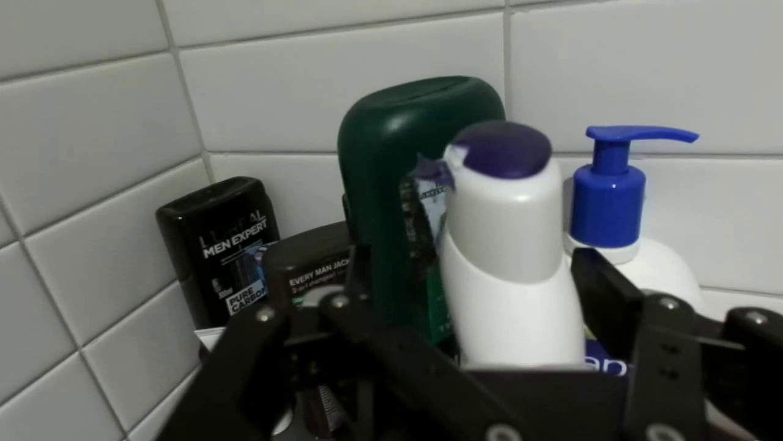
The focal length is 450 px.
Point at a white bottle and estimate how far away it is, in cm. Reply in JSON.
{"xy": [515, 312], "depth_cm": 11.7}
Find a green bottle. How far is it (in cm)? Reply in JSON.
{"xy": [383, 211], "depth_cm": 19.6}
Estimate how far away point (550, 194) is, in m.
0.113
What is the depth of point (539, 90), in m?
0.231
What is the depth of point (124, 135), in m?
0.275
